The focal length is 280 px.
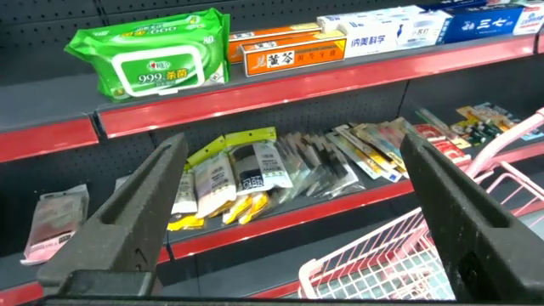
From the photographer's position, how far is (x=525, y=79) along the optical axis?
1.11m

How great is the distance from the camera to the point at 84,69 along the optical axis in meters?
0.53

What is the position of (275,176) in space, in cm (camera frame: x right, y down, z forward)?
(1.6, 5.7, 71.8)

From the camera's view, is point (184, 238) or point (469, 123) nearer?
point (184, 238)

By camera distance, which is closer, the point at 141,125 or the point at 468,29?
the point at 141,125

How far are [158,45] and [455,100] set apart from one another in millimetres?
1105

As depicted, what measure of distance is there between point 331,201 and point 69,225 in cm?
67.0

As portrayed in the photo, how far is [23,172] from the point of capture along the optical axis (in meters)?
0.77

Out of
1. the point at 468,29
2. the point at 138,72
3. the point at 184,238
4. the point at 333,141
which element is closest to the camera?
the point at 138,72

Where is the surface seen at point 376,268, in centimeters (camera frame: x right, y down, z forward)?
(40.1, 42.6, 105.3)

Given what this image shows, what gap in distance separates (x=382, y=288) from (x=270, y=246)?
40.6cm

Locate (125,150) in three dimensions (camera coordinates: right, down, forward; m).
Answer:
(-0.410, -0.009, 0.809)

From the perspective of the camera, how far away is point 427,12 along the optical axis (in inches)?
21.08

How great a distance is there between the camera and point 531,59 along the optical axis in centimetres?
103.8

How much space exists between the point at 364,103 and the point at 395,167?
0.25m

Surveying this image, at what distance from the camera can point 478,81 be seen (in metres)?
1.04

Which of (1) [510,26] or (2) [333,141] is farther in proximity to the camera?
(2) [333,141]

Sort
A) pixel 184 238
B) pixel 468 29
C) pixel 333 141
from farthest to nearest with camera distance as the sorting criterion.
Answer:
pixel 333 141
pixel 184 238
pixel 468 29

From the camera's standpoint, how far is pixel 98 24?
585 mm

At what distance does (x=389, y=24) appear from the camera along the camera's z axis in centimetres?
49.7

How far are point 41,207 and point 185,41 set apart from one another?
66.7 cm

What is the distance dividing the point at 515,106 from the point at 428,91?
411 mm

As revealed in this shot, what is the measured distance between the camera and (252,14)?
661mm
